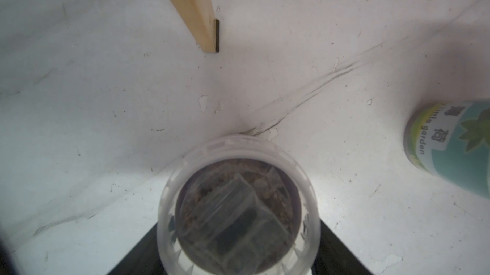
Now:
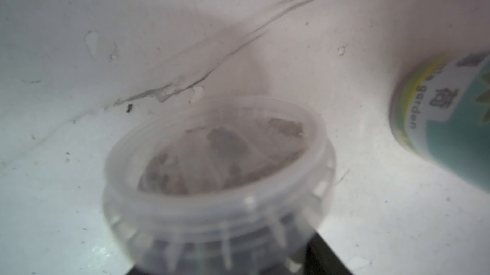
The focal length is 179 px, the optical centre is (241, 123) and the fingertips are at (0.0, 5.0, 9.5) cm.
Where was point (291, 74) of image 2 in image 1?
[336, 118]
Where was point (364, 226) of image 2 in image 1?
[394, 228]
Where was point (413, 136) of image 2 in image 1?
[423, 159]
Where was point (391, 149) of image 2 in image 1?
[408, 168]
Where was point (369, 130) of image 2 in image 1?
[392, 154]
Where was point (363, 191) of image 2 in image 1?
[392, 200]
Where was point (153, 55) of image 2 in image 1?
[244, 109]
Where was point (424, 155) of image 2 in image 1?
[432, 172]
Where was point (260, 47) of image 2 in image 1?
[315, 101]
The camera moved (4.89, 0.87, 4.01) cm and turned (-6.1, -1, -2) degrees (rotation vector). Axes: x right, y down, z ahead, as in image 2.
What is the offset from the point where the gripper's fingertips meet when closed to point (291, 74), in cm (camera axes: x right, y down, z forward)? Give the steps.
Same point in image 1: (336, 118)
Lens distortion: small
With the camera's turn undone = (336, 118) rotated by (6.1, 1, 2) degrees = (341, 102)
Parallax in x = 341 − 291 = 50 px
Pixels from centre = 341 − 241 = 100 px
Depth = (focal length × move right − pixels from centre × move ahead) / parallax = (179 × 4.89 − 100 × 4.01) / 50 = (875.31 − 401) / 50 = 474.31 / 50 = 9.5 cm
Right of the camera ≈ 2.7 cm
Down from the camera ≈ -2.4 cm
Offset = (right, down, depth) − fingertips = (2.7, -2.4, 9.5) − (0.0, 5.0, 9.5) = (2.7, -7.4, 0.0) cm
Would closing now pinch that exact spot? no
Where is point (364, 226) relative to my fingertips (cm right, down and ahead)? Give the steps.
Same point in image 1: (394, 228)
Lens distortion: small, but non-square pixels can throw off triangulation
Estimated depth ≈ 11.4 cm
Right of the camera ≈ 7.8 cm
Down from the camera ≈ 6.2 cm
Offset = (right, down, depth) − fingertips = (7.8, 6.2, 11.4) − (0.0, 5.0, 9.5) = (7.8, 1.2, 1.9) cm
Would closing now pinch that exact spot? no
